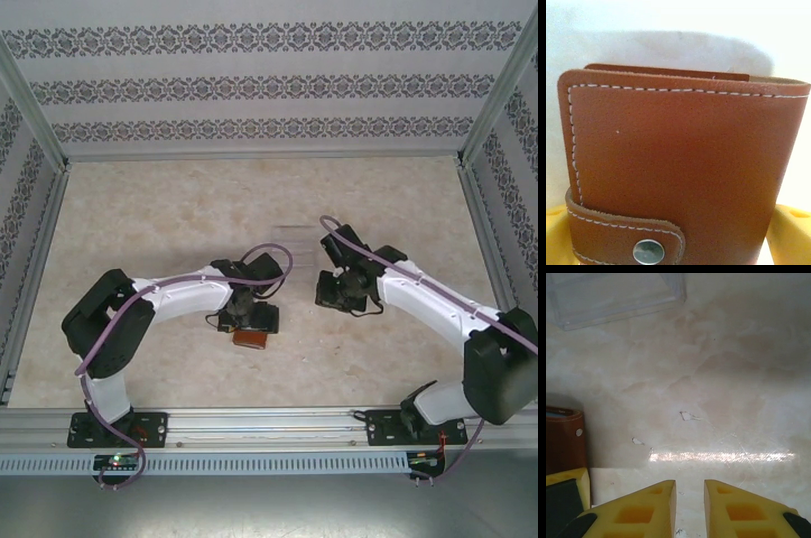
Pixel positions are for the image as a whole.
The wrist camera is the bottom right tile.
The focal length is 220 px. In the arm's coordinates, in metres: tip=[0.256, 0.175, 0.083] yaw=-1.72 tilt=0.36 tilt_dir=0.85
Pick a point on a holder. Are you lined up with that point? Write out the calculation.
Holder: pixel (548, 444)
Where the gripper would land: (719, 430)
Error right in the image: about -0.135 m
Error up in the image: about -0.015 m
Image right, in the arm's axes = (cos(yaw), sin(yaw)) = (cos(-1.72), sin(-1.72)) = (-0.149, -0.989)
Image up, in the arm's axes = (-sin(yaw), cos(yaw)) = (0.989, -0.149)
Move = error right * image right + error up * image up = -0.135 * (-0.149, -0.989) + (-0.015) * (0.989, -0.149) = (0.005, 0.136) m
New position = tip + move = (0.256, 0.175) + (0.005, 0.136) = (0.261, 0.311) m
Length of the move = sqrt(0.005^2 + 0.136^2) = 0.136 m
Lined up (within 0.02 m)? 0.136 >= 0.02, so no
